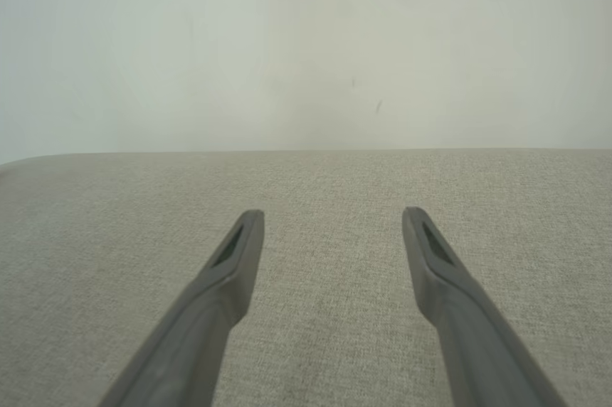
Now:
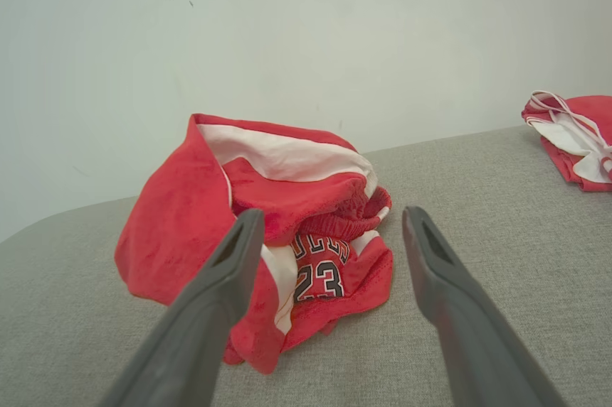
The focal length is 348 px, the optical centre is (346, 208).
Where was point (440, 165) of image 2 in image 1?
[523, 191]
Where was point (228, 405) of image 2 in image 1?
out of view
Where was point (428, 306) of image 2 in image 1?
on the gripper
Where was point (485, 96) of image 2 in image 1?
[573, 102]
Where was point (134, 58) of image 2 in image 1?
out of view
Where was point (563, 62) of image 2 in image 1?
out of view
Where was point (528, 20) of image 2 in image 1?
out of view
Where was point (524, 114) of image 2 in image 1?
out of view
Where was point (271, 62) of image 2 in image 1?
[305, 13]
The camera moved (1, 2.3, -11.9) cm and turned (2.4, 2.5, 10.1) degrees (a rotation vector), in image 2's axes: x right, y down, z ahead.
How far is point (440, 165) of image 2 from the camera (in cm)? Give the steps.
Same point in image 1: (523, 191)
Lens distortion: small
Corrected for the turn = (523, 191) rotated by (-2.4, -2.5, -10.1) degrees = (500, 177)
Shift in x = 500 - 440 = 60 px
Pixels from centre = 500 - 346 = 154 px
Depth = (focal length * move right - pixels from centre * move ahead) / shift = (348 * 1 - 154 * (-11.9)) / 60 = (348 - (-1832.6)) / 60 = 2180.6 / 60 = 36.3 cm
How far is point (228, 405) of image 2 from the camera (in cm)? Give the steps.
Same point in image 1: out of view, so can't triangulate
Depth: about 19.4 cm
